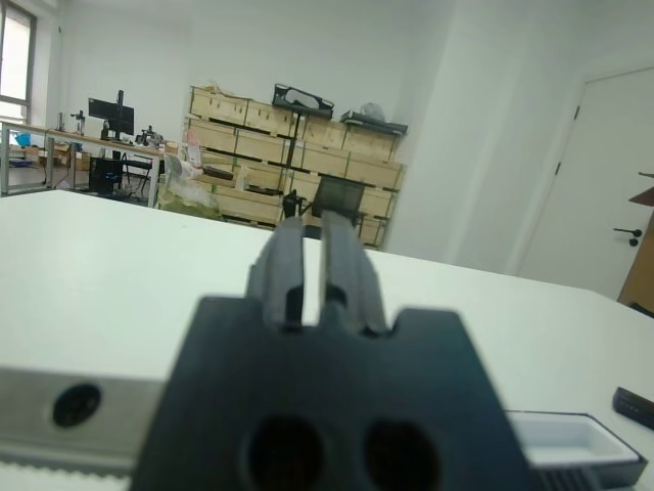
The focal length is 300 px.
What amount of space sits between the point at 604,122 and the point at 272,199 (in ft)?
9.74

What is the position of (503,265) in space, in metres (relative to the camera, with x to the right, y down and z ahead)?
(2.014, 0.190, 3.168)

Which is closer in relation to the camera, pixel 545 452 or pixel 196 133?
pixel 545 452

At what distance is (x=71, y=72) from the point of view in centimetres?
359.0

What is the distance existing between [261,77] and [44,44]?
270.1 cm

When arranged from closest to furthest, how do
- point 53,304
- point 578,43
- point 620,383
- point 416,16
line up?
1. point 53,304
2. point 620,383
3. point 578,43
4. point 416,16

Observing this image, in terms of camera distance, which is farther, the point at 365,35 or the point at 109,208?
the point at 365,35

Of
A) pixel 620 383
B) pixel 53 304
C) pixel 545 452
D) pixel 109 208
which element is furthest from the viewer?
pixel 109 208

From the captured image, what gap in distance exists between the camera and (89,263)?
0.36m

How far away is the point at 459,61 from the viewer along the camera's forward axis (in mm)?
2789

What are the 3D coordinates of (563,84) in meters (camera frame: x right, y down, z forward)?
(2.393, -1.551, 2.800)

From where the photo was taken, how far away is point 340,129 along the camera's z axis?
3245mm

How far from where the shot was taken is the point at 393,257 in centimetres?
73.1

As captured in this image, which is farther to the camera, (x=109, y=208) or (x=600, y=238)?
(x=600, y=238)

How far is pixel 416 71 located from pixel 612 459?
3.75 m

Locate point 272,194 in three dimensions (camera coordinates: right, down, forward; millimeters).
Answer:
(-417, -552, 3164)

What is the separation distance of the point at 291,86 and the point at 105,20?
7.715 ft

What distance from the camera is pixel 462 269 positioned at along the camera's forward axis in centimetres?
74.6

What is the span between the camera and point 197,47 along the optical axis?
3.36m

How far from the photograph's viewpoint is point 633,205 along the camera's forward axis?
2093 mm

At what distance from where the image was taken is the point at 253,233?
675 millimetres

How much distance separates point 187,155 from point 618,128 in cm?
369.1

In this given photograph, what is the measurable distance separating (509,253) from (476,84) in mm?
1705
